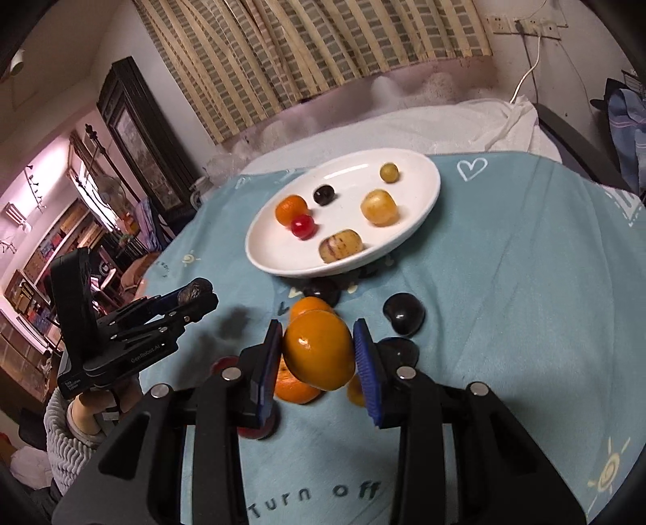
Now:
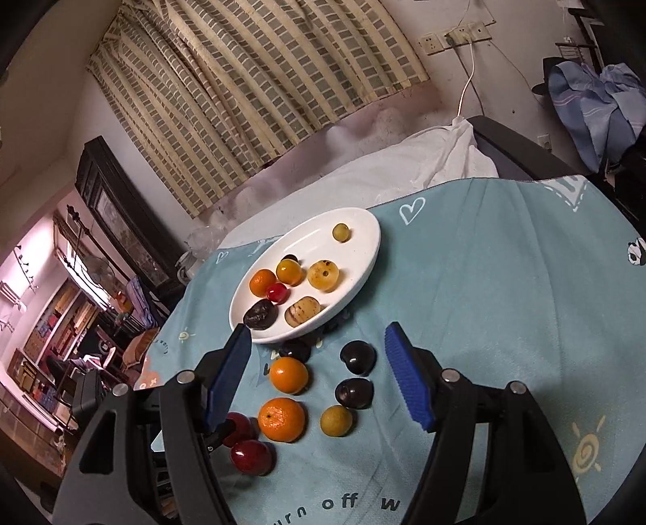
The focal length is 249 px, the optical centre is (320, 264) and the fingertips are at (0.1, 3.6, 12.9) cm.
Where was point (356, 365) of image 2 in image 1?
[402, 323]
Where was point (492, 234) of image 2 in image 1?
[561, 216]
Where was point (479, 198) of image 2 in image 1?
[547, 176]
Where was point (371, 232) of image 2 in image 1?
[427, 178]
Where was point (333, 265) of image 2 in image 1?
[390, 198]
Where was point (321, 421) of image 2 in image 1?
[349, 384]
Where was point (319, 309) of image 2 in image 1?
[361, 248]
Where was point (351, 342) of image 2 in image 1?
[398, 294]
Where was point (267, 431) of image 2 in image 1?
[277, 387]
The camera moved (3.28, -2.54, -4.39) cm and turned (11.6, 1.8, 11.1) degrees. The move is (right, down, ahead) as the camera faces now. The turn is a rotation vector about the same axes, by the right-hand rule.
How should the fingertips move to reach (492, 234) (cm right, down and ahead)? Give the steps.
Match in image 1: (561, 216)
Lens distortion: too large to triangulate
Depth by eye ≈ 19.8 cm
Right of the camera ≈ 16.8 cm
Down from the camera ≈ -2.8 cm
From the fingertips = (right, down, depth) - fingertips = (16.8, -2.8, 19.8) - (0.1, 3.6, 12.9) = (16.7, -6.4, 6.9) cm
Would the fingertips close on that exact spot? no
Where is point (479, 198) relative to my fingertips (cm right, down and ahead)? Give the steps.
Match in image 1: (547, 176)
Lens distortion: too large to triangulate
Depth by eye ≈ 23.8 cm
Right of the camera ≈ 18.4 cm
Down from the camera ≈ -7.5 cm
From the fingertips = (right, down, depth) - fingertips = (18.4, -7.5, 23.8) - (0.1, 3.6, 12.9) = (18.3, -11.1, 10.9) cm
Would the fingertips close on that exact spot? no
